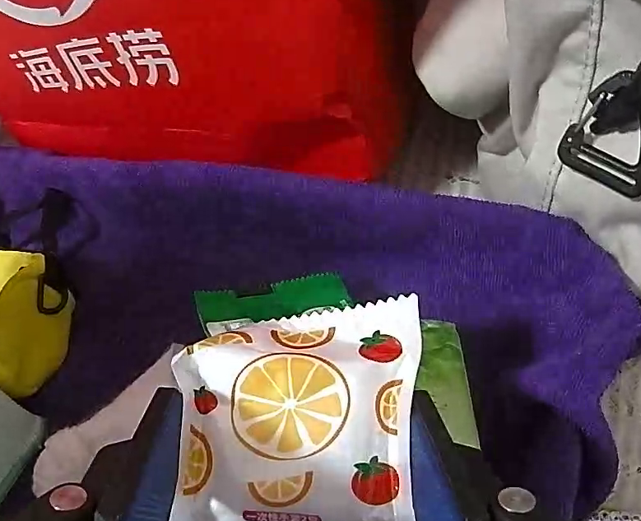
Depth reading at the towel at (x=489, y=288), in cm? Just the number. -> 17.0
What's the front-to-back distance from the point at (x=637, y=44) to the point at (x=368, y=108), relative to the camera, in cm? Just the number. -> 6.7
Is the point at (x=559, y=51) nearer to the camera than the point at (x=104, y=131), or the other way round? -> point at (x=559, y=51)
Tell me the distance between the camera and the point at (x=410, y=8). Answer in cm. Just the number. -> 20.0
